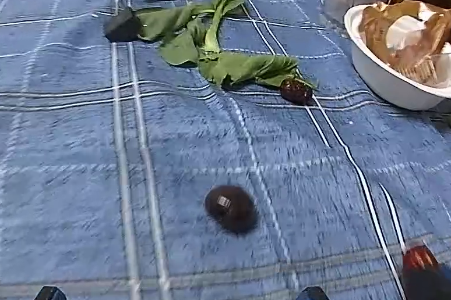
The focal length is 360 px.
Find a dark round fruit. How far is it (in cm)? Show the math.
Pixel: (228, 203)
Edge pixels: (211, 189), (253, 226)
Size in the image = √((253 - 211)² + (226 - 189)²) = 56 px
Real size ≈ 3.2 cm
Depth = focal length × real size / size in the image = 360 × 3.2 / 56 = 20.6 cm
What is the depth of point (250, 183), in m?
0.216
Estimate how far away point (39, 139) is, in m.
0.215
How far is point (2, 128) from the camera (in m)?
0.218
